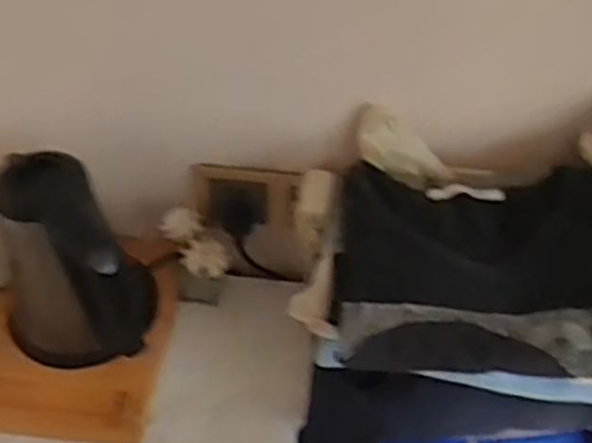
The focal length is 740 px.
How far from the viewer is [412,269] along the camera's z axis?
569mm

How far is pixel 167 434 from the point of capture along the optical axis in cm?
71.1

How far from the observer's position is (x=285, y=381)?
773 mm

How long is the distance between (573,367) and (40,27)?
819 millimetres

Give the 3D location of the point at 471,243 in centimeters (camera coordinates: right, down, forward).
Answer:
(13.8, 1.8, 58.2)

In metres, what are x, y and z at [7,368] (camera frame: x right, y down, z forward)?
(-0.274, 0.140, 0.714)

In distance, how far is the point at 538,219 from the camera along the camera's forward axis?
579 mm

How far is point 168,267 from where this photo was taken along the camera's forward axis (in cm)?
78.9

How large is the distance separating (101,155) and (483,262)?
655 millimetres

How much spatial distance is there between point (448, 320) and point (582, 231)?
0.414ft

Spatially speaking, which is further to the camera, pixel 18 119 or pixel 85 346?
pixel 18 119

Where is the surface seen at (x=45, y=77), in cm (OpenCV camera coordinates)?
(-34.0, -19.6, 102.6)

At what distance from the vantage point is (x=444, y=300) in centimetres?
55.2

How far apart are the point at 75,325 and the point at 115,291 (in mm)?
105

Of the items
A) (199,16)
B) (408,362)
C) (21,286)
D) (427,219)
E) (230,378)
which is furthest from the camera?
(199,16)

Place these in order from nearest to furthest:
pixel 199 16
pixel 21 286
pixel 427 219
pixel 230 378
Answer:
pixel 427 219 < pixel 21 286 < pixel 230 378 < pixel 199 16

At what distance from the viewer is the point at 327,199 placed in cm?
66.9

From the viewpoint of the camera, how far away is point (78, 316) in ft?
2.290

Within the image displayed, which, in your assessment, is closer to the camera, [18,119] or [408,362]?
[408,362]

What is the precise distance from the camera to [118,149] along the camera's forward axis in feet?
3.448

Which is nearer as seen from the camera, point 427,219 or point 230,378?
point 427,219

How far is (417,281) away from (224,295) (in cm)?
29.3

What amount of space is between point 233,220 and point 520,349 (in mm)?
335
